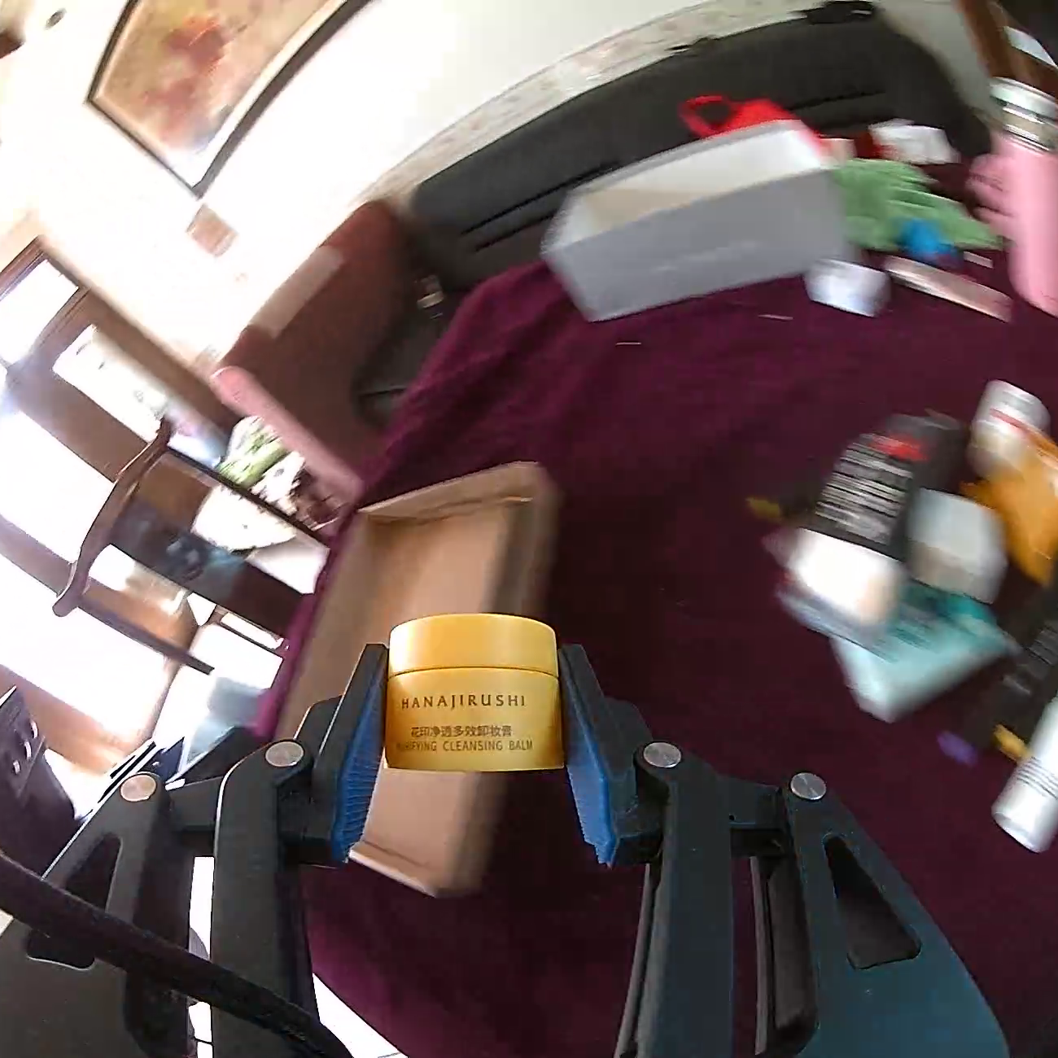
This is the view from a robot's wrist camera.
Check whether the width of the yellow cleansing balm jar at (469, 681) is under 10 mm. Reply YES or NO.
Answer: NO
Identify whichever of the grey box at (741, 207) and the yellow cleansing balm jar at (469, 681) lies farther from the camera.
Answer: grey box
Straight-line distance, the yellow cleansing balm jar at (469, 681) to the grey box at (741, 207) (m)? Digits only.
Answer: 0.424
